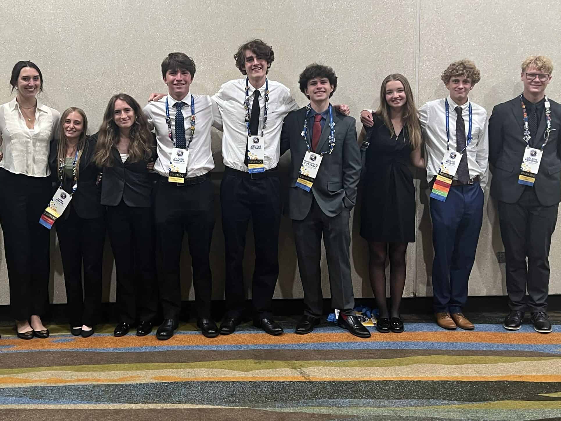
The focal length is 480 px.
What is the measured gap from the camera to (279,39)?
363 cm

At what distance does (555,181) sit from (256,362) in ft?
7.92

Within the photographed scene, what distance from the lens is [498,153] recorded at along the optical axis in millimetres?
3511

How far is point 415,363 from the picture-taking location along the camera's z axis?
281 centimetres

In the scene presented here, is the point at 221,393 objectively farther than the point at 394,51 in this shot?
No

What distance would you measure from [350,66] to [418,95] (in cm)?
56

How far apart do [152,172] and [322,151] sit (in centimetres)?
114

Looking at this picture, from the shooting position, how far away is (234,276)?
3254mm

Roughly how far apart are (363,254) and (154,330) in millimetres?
1670

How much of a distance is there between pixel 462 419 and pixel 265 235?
5.17 feet

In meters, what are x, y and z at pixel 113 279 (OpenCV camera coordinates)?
(-1.28, 0.53, 3.60)

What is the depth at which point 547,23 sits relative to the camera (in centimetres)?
373

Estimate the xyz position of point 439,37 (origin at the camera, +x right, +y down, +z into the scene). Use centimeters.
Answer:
(120, -131, 369)

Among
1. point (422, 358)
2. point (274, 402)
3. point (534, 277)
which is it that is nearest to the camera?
point (274, 402)

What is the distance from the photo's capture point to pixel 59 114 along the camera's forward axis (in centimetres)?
330

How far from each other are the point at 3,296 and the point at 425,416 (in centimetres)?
311

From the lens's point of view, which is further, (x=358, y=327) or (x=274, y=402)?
(x=358, y=327)

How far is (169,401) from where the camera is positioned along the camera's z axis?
2309 millimetres

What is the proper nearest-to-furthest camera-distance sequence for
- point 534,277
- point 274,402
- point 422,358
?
point 274,402
point 422,358
point 534,277

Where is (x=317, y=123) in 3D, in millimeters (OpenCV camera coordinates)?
(248, -582, 3217)

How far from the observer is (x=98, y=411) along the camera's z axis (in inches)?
86.8

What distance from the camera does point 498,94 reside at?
376 cm
